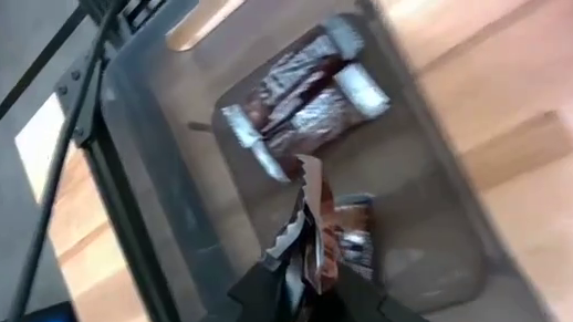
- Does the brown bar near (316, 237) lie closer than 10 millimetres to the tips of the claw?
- no
